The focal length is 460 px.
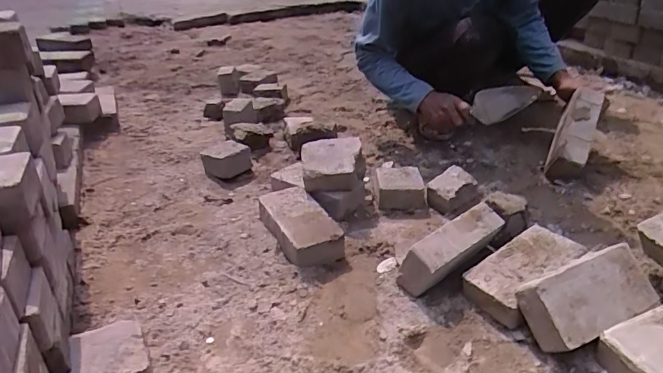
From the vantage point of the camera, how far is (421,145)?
1297 mm

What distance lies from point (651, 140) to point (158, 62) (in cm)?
188.1

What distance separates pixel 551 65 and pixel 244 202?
2.646ft

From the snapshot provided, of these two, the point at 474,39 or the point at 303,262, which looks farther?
the point at 474,39

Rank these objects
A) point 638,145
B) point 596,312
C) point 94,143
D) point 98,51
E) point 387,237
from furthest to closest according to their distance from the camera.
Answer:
point 98,51
point 94,143
point 638,145
point 387,237
point 596,312

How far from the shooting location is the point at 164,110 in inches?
62.41

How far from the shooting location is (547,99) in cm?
127.6

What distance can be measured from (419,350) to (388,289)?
0.434ft

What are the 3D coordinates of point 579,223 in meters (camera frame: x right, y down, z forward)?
(0.504, 0.075, 0.936)

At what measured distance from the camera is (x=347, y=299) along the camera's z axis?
81.5 cm

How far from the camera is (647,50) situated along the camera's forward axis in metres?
1.387

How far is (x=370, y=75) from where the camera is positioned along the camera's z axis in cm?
121.6

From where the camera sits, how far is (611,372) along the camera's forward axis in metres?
0.660

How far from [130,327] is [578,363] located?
0.659 metres

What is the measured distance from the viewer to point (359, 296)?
81.9cm

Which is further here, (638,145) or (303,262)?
(638,145)

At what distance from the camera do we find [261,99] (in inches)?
57.05

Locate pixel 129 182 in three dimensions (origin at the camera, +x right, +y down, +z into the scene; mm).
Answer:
(-509, -10, 1164)

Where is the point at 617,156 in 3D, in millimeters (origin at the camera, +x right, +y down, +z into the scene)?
(692, -73, 1113)

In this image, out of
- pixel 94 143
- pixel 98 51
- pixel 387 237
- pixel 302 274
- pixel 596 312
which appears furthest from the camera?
pixel 98 51

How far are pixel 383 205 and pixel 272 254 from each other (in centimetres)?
28.5

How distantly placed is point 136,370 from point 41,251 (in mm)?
201

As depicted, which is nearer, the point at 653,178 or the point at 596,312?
the point at 596,312
